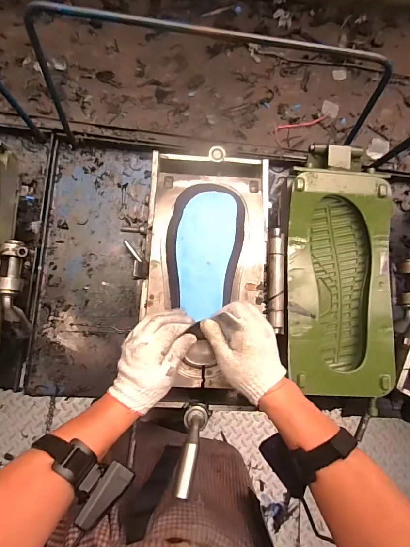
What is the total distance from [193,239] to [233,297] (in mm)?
104

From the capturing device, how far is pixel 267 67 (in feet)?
2.971

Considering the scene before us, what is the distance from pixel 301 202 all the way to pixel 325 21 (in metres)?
0.774

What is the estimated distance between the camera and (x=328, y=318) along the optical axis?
560 mm

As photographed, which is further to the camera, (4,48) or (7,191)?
(4,48)

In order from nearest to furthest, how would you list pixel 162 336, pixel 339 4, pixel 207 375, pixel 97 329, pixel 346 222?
pixel 162 336 < pixel 207 375 < pixel 346 222 < pixel 97 329 < pixel 339 4

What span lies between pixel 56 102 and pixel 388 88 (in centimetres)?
86.5

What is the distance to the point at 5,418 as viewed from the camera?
130.4 centimetres

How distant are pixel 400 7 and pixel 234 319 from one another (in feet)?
3.773

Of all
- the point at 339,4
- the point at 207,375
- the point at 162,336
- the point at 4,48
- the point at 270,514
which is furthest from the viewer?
the point at 270,514

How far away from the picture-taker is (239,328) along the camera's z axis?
1.389ft

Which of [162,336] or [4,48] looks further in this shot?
[4,48]

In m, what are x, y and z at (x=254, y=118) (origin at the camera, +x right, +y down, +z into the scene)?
(0.126, -0.397, 0.856)

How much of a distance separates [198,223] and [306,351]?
10.12 inches

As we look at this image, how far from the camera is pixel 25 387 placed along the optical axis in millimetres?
626

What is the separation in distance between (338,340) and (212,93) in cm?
68.2

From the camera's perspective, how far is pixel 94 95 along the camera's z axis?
85.0 cm

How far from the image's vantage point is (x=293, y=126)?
2.797ft

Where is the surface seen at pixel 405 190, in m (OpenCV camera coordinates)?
(0.476, -0.196, 0.796)

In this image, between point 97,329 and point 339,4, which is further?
point 339,4

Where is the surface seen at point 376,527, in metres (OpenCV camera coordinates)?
(0.165, 0.243, 0.322)

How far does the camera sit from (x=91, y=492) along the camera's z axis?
14.59 inches

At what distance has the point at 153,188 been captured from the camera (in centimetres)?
54.3
